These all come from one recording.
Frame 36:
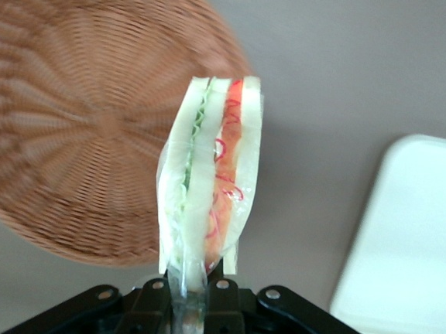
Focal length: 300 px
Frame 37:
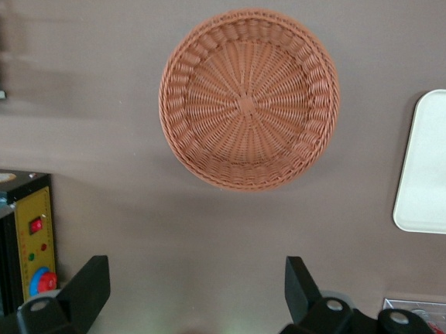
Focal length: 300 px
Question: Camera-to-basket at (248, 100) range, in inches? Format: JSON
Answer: {"answer_in": 20.7}

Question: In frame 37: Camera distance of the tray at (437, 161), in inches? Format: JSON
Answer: {"answer_in": 21.5}

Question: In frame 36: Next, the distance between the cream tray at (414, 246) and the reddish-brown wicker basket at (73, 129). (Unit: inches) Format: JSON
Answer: {"answer_in": 16.3}

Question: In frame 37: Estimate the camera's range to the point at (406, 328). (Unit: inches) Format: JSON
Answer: {"answer_in": 3.6}

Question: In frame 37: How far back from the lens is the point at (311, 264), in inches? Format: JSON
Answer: {"answer_in": 24.2}

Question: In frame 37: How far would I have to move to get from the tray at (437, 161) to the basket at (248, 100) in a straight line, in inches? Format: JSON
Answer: {"answer_in": 14.3}

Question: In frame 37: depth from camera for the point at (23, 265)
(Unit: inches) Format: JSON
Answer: {"answer_in": 21.4}

